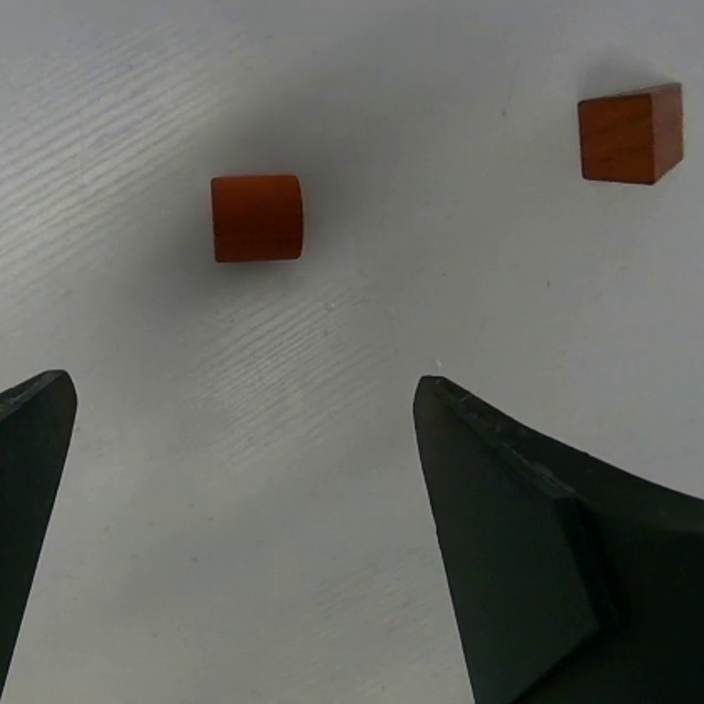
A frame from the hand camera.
Relative to the wedge, is a leftward gripper move in the camera view a move away from or toward it?
Answer:
away from
To close the horizontal gap between the wedge and the gripper by moving only the wedge, should it be shifted right or left?
Answer:
left
